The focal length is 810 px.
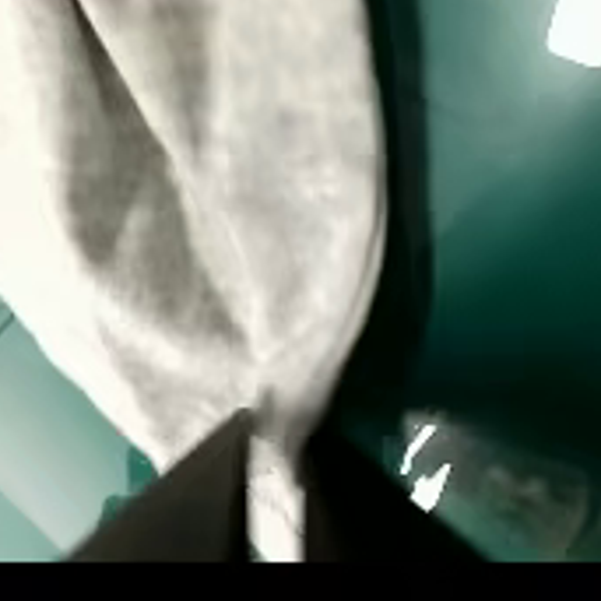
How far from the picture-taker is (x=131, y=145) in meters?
0.143

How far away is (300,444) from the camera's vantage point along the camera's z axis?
14.0cm

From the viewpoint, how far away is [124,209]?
147mm

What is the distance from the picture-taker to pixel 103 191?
14.7 cm

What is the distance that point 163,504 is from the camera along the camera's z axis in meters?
0.119

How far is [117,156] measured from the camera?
143mm

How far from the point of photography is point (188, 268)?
0.148m
